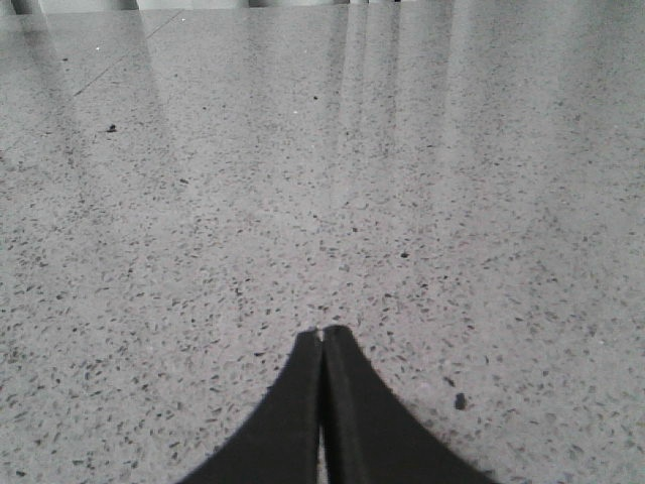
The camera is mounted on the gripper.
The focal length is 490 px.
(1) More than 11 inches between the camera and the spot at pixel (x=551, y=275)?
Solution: no
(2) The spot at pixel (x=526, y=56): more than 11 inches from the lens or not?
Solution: yes
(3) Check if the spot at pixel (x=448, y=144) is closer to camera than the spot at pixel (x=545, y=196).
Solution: no
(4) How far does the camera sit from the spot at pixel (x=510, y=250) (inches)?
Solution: 8 inches
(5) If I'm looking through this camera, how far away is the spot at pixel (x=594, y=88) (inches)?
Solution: 13 inches
